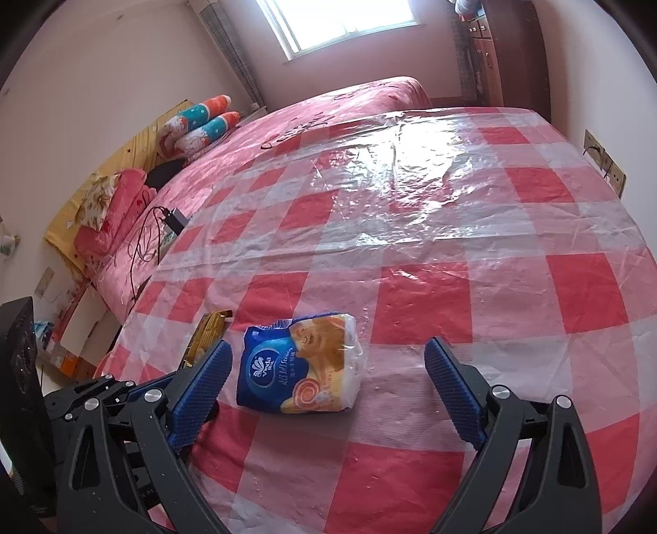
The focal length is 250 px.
Q1. What's the range from the camera to the surface at <381, 302> (centimetres)?
A1. Approximately 15.1 centimeters.

Q2. Which one is less deep in the scene, the tissue pack or the surface at <201, 389>?
A2. The surface at <201, 389>.

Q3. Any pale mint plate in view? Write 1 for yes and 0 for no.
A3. 0

